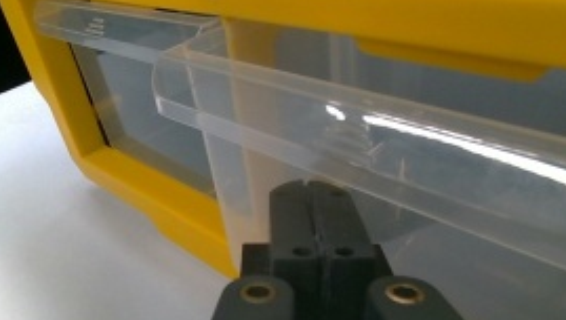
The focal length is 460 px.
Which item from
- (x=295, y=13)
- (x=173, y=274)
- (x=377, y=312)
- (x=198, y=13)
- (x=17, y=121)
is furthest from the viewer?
(x=17, y=121)

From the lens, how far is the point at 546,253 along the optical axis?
0.208ft

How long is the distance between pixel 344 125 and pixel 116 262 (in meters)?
0.161

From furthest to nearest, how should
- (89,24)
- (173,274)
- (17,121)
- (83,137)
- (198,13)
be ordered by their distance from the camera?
(17,121)
(83,137)
(173,274)
(89,24)
(198,13)

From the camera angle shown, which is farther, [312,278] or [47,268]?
[47,268]

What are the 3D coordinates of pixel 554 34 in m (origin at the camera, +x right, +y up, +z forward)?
(0.045, 0.021, 0.078)

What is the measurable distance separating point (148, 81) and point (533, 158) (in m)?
0.161

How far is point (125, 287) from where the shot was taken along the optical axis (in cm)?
19.1

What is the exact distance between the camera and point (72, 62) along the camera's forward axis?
221 millimetres

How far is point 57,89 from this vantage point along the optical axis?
221 millimetres

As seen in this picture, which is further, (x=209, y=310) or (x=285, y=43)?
(x=209, y=310)

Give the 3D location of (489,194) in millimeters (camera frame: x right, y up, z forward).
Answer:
(30, -5, 67)

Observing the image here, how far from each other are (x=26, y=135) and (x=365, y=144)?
1.030 ft

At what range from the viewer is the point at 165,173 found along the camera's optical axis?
216mm

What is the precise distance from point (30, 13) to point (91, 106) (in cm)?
5.1

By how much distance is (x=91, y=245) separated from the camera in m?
0.216

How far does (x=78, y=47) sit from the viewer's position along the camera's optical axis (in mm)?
213

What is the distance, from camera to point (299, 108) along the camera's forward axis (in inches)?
3.37

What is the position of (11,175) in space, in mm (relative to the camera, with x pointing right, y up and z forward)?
(-169, -10, 278)

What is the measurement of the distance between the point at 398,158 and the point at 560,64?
1.29 inches

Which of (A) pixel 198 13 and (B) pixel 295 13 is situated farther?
(A) pixel 198 13

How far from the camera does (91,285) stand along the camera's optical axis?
194 mm

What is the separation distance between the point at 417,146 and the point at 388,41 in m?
0.038
